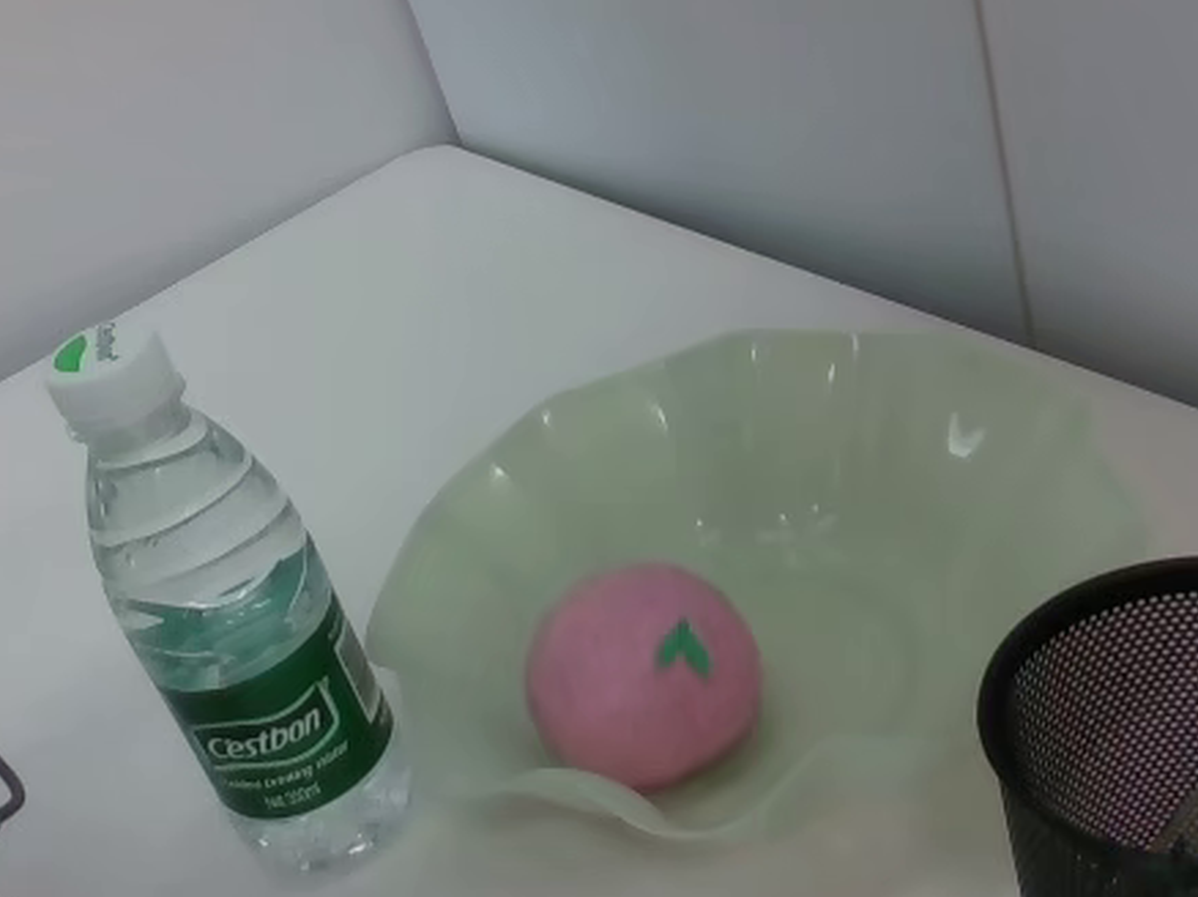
- What's the grasp width for the bottle? No need to be exact. Tell me briefly.
- Around 6 centimeters across.
- Tell me the distance from the viewpoint to the bottle. No need to be exact. Tell me briefly.
- It's roughly 45 centimeters from the lens.
